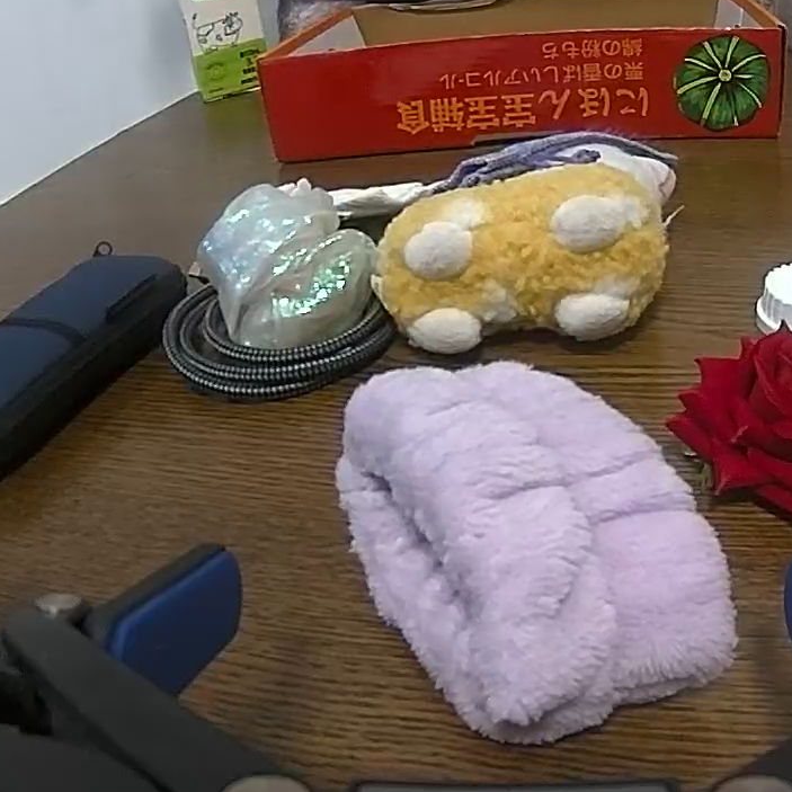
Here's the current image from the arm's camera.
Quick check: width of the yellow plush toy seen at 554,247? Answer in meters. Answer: about 0.054 m
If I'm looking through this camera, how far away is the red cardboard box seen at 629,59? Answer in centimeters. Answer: about 47.0 cm
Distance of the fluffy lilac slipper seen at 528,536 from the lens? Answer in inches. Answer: about 5.9 in
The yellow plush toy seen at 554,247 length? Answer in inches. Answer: about 3.9 in
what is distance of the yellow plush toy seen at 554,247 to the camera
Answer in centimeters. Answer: about 27.6 cm
